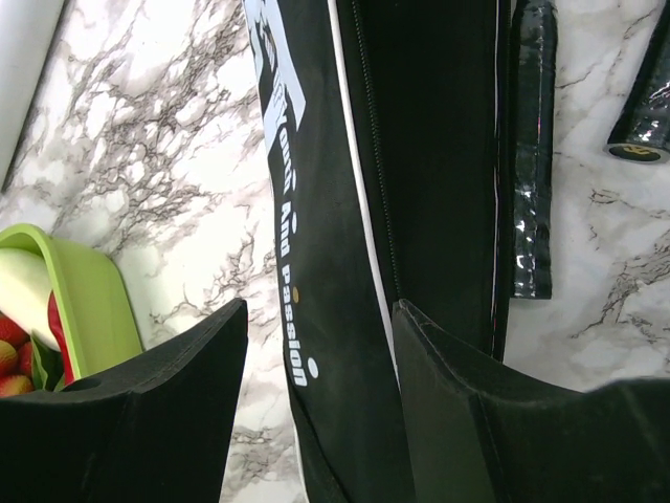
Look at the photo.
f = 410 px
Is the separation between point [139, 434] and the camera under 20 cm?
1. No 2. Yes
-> 2
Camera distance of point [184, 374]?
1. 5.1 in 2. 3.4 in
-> 2
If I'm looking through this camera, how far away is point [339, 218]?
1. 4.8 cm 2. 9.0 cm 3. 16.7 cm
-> 3
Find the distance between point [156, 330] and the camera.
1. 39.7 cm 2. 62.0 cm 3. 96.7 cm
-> 1
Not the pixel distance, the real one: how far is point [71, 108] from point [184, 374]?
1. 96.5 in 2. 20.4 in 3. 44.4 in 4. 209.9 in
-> 2
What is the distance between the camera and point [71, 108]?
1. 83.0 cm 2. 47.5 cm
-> 2
